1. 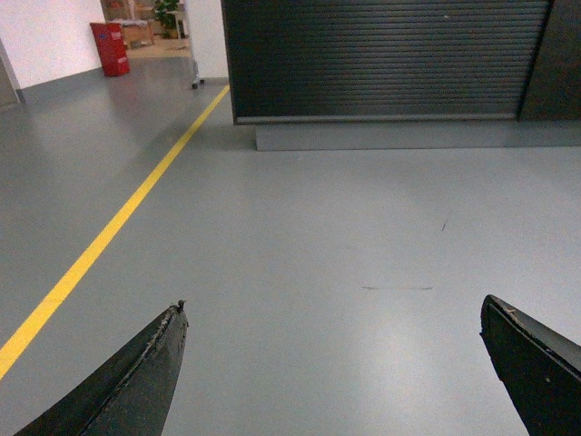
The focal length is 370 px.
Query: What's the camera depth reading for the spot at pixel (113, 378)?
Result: 72 millimeters
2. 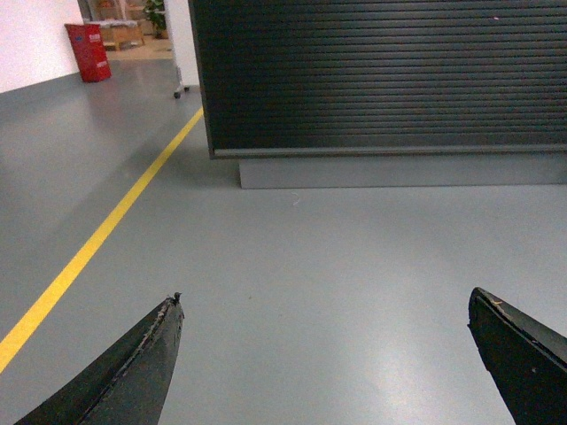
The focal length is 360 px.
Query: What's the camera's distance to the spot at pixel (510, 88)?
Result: 1157 millimeters
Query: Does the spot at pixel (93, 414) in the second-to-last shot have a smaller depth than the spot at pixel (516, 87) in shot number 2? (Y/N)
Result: Y
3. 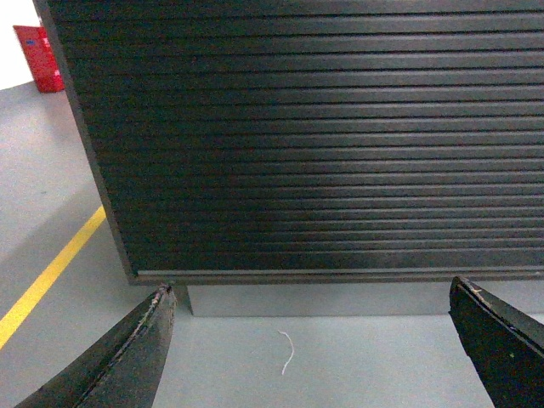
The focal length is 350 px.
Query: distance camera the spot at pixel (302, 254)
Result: 638 millimeters
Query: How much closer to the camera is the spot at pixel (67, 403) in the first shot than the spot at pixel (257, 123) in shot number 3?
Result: 431 millimeters
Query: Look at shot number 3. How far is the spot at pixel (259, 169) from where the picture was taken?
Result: 532 millimeters
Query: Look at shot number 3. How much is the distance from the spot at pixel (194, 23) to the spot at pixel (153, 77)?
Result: 95 millimeters
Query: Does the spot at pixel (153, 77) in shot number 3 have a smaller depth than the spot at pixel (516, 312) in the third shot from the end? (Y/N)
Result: N
